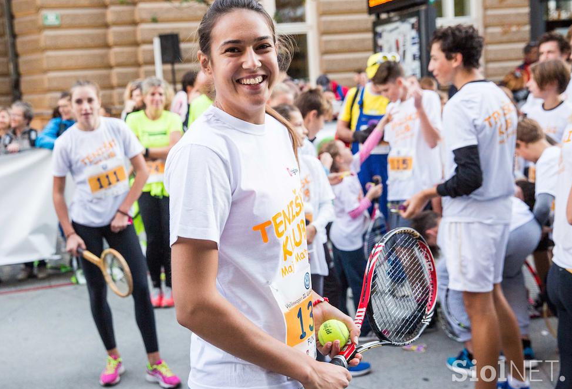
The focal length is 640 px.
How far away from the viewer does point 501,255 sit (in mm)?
3344

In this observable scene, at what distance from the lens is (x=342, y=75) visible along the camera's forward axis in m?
13.8

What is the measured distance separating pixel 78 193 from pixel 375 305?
2648mm

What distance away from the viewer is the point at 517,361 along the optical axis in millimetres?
3386

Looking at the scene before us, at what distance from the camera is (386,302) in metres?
2.16

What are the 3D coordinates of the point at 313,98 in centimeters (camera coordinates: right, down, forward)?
(19, -64, 428)

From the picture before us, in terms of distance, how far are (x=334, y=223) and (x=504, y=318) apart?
5.06 feet

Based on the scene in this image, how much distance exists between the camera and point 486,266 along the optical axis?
3252 mm

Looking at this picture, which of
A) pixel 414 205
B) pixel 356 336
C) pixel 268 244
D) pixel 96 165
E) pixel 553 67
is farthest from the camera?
pixel 553 67

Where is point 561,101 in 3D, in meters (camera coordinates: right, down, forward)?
(2.25, -0.76, 5.23)

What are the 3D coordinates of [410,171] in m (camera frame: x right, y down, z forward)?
(0.93, -0.17, 4.79)

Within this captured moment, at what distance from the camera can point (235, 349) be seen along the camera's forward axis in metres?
1.43

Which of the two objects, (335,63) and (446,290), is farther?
(335,63)

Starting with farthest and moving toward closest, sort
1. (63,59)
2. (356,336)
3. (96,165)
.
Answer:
(63,59) > (96,165) > (356,336)

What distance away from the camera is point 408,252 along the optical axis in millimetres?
2233

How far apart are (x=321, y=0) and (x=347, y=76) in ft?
5.50

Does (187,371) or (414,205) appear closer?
(414,205)

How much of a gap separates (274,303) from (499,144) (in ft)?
6.83

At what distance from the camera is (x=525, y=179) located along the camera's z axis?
16.6ft

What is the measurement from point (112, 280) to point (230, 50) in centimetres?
270

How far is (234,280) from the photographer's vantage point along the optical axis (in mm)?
1536

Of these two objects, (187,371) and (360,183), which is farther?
(360,183)

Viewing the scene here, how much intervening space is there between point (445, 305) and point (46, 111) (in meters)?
10.7
